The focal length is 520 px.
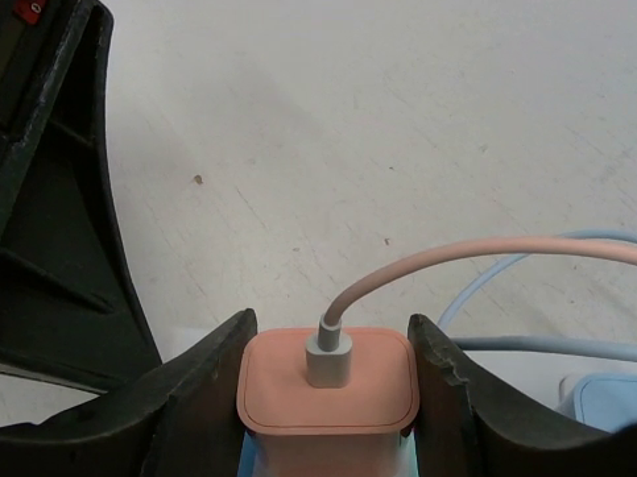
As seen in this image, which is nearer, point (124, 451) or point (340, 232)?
point (124, 451)

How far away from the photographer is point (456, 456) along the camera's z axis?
77 mm

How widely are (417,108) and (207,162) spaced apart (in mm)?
122

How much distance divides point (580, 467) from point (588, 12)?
384mm

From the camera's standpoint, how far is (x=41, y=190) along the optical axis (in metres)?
0.143

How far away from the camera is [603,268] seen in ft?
0.748

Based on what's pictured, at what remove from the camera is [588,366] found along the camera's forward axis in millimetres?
201

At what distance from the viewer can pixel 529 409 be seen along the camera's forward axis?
0.262ft

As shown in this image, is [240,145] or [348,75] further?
[348,75]

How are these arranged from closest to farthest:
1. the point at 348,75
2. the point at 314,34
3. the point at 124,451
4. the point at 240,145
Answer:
the point at 124,451 → the point at 240,145 → the point at 348,75 → the point at 314,34

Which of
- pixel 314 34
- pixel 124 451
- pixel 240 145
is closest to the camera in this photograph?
pixel 124 451

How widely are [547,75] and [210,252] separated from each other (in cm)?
22.6

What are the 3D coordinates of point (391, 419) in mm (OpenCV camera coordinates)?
(17, 41, 114)

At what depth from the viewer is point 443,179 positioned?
267 millimetres

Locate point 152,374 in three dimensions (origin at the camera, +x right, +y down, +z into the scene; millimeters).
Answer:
(-32, 26, 99)

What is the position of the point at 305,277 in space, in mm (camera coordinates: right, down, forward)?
(-6, 18, 238)

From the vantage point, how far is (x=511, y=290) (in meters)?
0.225

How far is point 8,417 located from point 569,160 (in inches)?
11.32

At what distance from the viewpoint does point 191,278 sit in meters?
0.243

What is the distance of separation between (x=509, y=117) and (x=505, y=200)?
0.062m

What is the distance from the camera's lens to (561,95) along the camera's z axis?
29.8cm

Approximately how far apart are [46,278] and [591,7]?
0.373 meters

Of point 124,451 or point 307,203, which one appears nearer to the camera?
point 124,451
